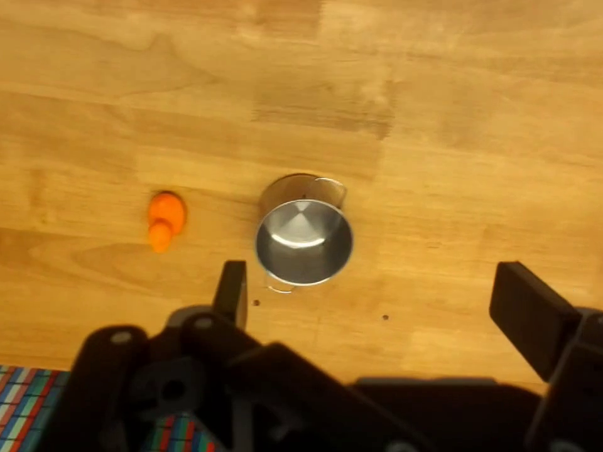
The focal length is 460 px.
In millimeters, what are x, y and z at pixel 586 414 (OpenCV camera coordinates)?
(47, 31, 79)

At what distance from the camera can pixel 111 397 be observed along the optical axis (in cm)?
8.7

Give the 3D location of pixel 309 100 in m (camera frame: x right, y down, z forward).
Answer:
(0.008, -0.118, 0.433)

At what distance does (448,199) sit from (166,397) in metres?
0.426

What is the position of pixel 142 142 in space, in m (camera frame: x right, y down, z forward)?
(-0.156, -0.082, 0.449)

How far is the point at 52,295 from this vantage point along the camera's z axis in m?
0.540

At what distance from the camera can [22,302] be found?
546 millimetres

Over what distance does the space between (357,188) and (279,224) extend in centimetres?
9.0

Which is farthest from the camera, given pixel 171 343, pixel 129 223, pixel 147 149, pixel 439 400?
pixel 129 223

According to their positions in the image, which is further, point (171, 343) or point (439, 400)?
point (171, 343)

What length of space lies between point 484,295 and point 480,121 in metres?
0.214

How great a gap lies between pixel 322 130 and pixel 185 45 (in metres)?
0.147

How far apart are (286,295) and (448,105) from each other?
0.273 meters

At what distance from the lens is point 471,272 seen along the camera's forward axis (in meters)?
0.536

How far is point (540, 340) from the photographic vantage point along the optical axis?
134mm

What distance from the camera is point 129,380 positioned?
94mm

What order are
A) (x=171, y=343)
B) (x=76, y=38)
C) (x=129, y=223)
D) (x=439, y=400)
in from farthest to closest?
(x=129, y=223) > (x=76, y=38) > (x=171, y=343) > (x=439, y=400)

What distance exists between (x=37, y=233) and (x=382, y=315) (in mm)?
407

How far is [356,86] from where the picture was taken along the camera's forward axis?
427 mm

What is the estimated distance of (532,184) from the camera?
0.482 meters

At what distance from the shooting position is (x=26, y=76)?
0.414 meters

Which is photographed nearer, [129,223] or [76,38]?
[76,38]

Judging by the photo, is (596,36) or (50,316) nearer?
(596,36)
